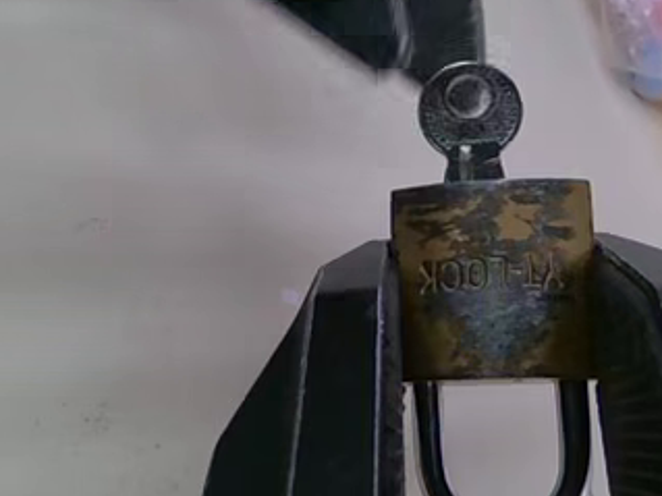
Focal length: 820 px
the silvery key at <467, 117> depth: 0.104 meters.
the brass padlock at <494, 279> depth: 0.093 meters.
point <453, 277> depth: 0.094 meters.
